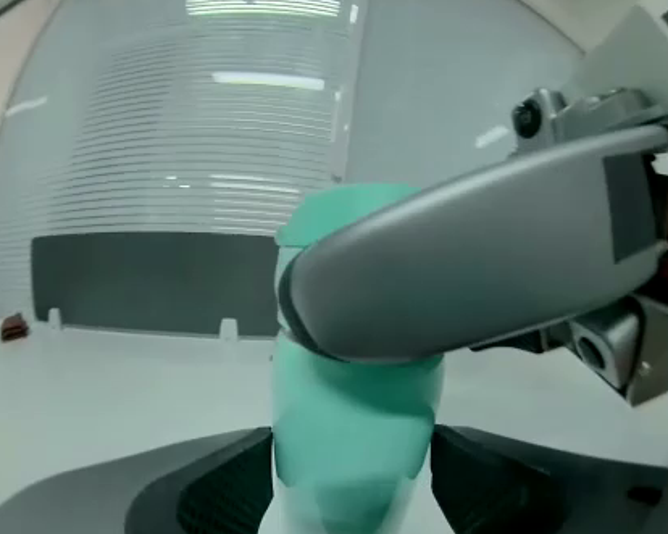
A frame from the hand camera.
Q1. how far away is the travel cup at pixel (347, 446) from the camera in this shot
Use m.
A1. About 0.059 m.

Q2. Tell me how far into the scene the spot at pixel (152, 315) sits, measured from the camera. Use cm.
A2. About 54.1 cm.

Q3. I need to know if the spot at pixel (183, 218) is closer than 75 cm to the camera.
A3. Yep.

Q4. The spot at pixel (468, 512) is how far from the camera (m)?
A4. About 0.045 m.

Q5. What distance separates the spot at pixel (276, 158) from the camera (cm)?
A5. About 60.6 cm.

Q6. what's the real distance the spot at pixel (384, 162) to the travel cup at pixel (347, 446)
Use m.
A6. About 0.688 m.

